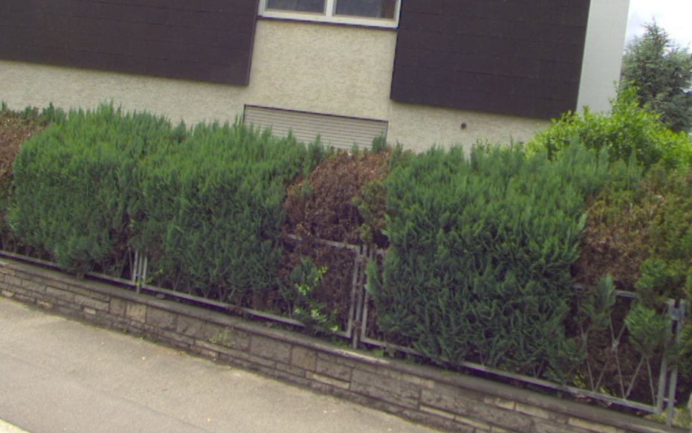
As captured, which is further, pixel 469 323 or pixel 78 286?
pixel 78 286

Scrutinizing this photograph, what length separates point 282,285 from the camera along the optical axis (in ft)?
17.7

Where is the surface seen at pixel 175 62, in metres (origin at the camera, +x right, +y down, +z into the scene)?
(-2.82, -2.44, 11.94)

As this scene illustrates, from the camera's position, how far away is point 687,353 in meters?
4.17

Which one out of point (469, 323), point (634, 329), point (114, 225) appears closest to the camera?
point (634, 329)

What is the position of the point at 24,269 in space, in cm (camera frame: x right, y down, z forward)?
(-294, 46, 663)

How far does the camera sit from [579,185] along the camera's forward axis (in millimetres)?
4668

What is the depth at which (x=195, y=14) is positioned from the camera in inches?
466

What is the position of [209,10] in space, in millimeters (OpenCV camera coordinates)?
(-2224, -3237, 11803)

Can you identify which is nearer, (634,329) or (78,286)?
(634,329)

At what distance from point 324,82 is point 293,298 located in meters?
6.75

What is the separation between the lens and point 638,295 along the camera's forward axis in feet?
14.1

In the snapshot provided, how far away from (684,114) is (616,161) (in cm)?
3494

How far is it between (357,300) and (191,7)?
8.17 metres

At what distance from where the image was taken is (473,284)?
4673mm

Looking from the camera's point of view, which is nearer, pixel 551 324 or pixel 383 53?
pixel 551 324

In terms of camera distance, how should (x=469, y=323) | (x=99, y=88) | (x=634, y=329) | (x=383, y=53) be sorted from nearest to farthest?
(x=634, y=329), (x=469, y=323), (x=383, y=53), (x=99, y=88)

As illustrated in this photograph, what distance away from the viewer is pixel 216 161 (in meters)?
5.81

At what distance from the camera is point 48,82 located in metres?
12.5

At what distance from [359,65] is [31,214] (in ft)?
20.2

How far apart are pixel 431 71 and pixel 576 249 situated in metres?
7.12

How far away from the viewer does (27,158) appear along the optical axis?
667 centimetres

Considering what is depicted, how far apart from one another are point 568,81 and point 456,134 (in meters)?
1.77
